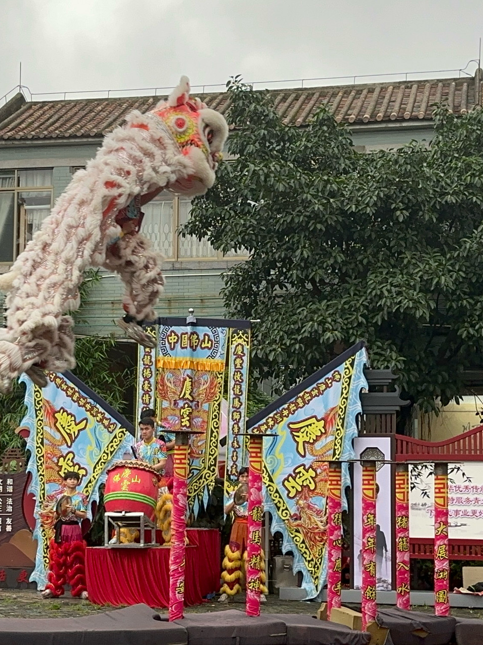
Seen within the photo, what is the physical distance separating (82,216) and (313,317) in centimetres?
947

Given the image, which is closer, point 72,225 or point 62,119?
point 72,225

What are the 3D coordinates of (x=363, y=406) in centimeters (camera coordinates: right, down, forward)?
(133, 91, 1226)

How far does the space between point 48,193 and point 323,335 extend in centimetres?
633

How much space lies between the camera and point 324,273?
1466cm

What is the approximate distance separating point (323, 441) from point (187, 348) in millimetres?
1786

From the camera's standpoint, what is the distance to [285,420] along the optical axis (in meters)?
12.2

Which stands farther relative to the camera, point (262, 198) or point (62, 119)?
point (62, 119)

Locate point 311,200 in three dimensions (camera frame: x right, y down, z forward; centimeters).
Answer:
(89, -155, 1426)

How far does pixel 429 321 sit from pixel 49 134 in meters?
7.31

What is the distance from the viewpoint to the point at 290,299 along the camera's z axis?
49.2ft

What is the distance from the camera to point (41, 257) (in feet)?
16.1

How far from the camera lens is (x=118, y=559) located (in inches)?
431

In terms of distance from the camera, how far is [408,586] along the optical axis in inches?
379

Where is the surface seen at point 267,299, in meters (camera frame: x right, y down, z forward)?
(0.36, -0.31, 15.44)

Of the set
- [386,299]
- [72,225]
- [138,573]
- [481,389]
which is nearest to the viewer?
[72,225]

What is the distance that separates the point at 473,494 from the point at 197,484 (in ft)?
9.69

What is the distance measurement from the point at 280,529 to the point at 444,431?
21.0 ft

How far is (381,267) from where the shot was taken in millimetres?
14366

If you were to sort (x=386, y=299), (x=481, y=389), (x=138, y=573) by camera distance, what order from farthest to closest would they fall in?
(x=481, y=389) > (x=386, y=299) > (x=138, y=573)

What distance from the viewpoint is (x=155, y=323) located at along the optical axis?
12053 mm

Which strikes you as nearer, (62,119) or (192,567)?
(192,567)

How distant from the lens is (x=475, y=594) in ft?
38.1
